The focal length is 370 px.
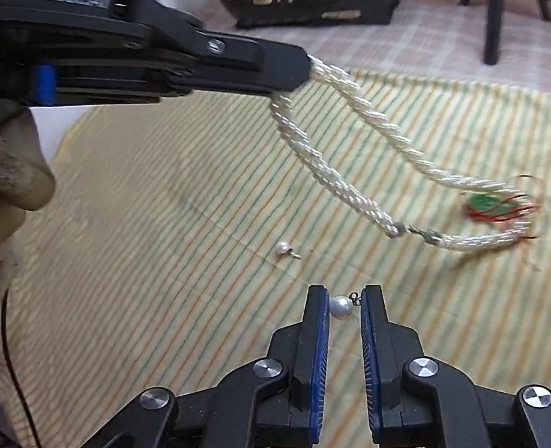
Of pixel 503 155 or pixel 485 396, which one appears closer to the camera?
pixel 485 396

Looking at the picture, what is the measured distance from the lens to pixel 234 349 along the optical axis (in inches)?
9.01

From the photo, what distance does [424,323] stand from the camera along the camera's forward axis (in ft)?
0.630

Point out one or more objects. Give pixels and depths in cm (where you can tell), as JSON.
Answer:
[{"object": "striped bedspread", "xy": [142, 223], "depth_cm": 32.2}, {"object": "green-and-red charm", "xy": [496, 206], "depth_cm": 20.9}, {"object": "single pearl earring", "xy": [340, 307]}, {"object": "pearl necklace", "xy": [400, 151]}]

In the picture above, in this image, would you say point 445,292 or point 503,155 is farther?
point 503,155

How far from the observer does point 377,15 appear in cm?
37.3

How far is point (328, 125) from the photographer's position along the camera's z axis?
0.303m

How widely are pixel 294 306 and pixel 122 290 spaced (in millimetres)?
154

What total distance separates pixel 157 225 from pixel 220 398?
26.3 cm

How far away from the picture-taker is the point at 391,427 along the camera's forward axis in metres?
0.063

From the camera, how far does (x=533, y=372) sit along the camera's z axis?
15.2 cm

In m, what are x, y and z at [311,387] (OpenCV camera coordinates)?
(0.007, 0.035, 0.074)

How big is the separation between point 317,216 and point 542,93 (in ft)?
0.709

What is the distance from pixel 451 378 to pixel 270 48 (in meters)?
0.119

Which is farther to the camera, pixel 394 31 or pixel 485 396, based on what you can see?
pixel 394 31

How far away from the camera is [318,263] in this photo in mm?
239

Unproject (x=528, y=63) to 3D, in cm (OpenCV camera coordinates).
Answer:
(23.6, -15.4, 26.8)

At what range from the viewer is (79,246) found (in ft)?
1.118
